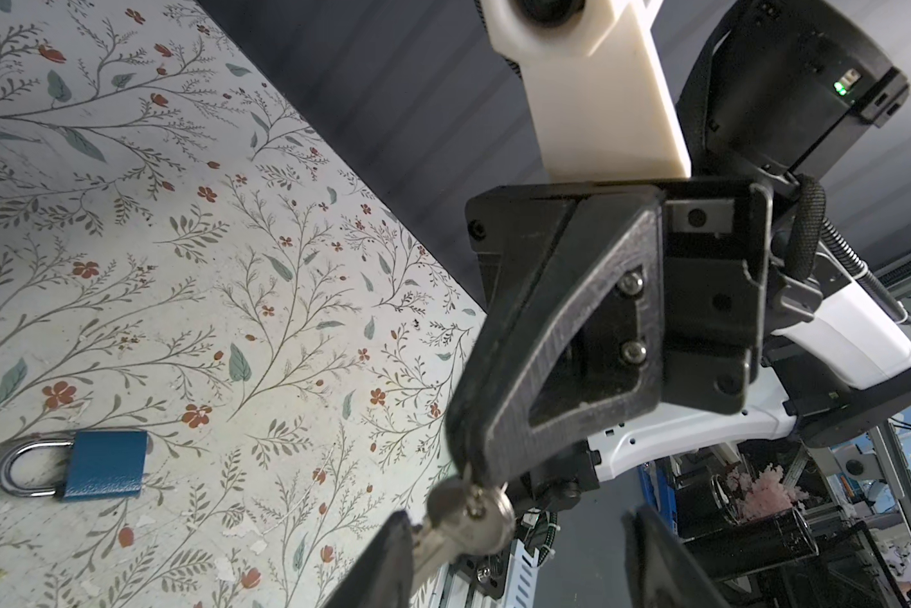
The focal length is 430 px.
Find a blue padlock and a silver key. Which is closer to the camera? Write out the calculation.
Blue padlock: at (110, 453), depth ≈ 26.7 cm
Silver key: at (470, 515), depth ≈ 9.2 cm
Depths: 9.2 < 26.7
Closer: silver key
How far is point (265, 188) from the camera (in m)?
0.48
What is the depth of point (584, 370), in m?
0.14
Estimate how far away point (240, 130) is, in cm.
49.1
